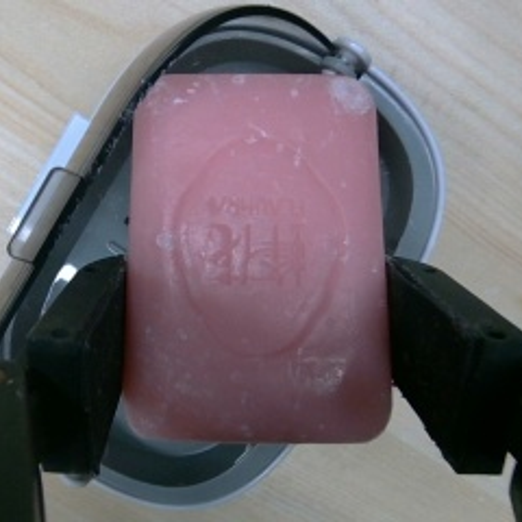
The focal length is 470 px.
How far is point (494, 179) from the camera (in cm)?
16.5
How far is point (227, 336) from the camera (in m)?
0.088
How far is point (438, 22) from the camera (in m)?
0.154
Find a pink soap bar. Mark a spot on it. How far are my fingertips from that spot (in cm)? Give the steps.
Where the fingertips would meet: at (252, 288), depth ≈ 11.2 cm
Pink soap bar: at (257, 307), depth ≈ 8.8 cm
Forward = object depth − fingertip depth = 8.8 − 11.2 = -2.4 cm
Right of the fingertips ≈ -0.1 cm
Down from the fingertips ≈ 0.2 cm
Distance = √(forward² + right² + down²) = √((-2.4)² + (-0.1)² + 0.2²) = 2.4 cm
